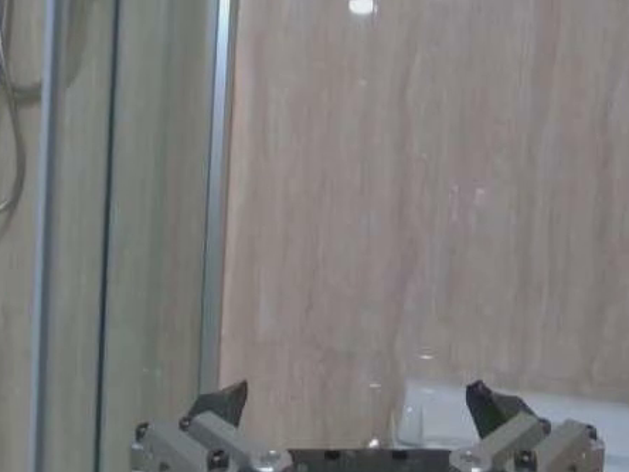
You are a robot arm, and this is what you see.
The camera depth at the surface at (475, 187) is 34.2 in.
A straight line from the surface at (363, 226) to the surface at (618, 119) would be 20.1 in long.
The surface at (618, 119) has a depth from the camera of 32.9 in.
From where the picture was taken, the surface at (619, 129) is about 32.9 in away.
